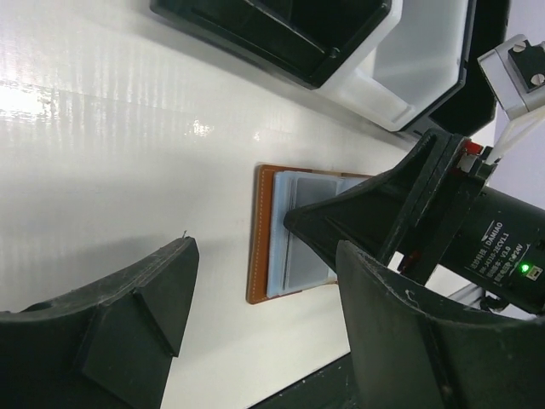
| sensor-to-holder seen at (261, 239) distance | 9.7 inches |
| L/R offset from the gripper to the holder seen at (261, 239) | 0.3 inches left |
